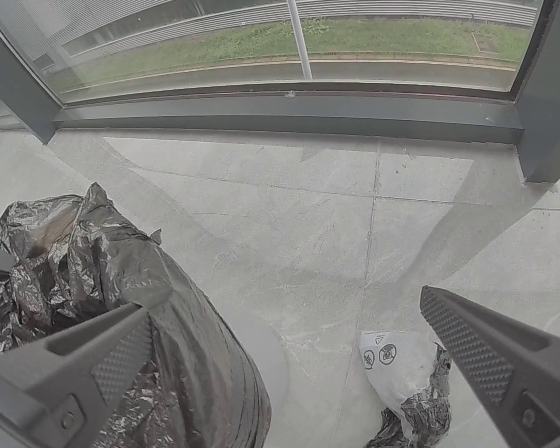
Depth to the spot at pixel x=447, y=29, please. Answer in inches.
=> 10.8 inches
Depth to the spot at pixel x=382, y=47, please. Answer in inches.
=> 13.4 inches
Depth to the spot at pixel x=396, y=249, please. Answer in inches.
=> 13.8 inches
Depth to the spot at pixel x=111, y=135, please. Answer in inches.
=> 24.8 inches
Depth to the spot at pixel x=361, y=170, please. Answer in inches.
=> 16.0 inches
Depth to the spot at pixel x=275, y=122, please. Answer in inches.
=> 18.1 inches
